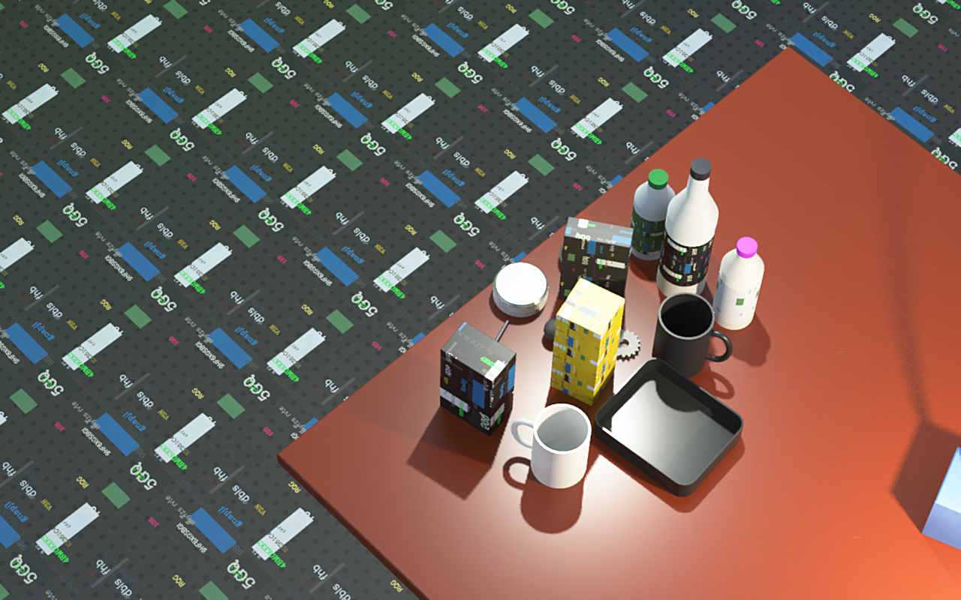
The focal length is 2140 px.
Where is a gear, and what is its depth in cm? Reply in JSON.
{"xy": [631, 346], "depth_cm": 328.5}
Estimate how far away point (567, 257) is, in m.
3.24
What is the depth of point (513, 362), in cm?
310.8
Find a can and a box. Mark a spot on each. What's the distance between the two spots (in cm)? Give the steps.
Can: at (520, 289), depth ≈ 330.5 cm
Box: at (594, 256), depth ≈ 322.0 cm
Offset in the image plane ≈ 12.1 cm
Depth offset = 330.5 - 322.0 = 8.5 cm
Straight-line distance = √(offset in the image plane² + depth offset²) = √(12.1² + 8.5²) = 14.8 cm
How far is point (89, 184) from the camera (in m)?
4.35
